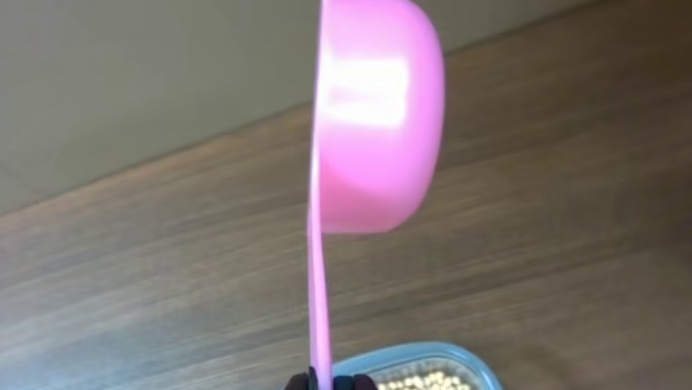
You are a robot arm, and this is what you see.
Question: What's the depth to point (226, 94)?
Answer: 49.9 centimetres

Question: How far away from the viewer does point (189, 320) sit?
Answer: 44.4 centimetres

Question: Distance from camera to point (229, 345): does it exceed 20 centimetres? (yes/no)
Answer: Yes

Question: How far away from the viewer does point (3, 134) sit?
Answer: 46.4 centimetres

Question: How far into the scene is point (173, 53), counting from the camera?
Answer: 44.2 centimetres

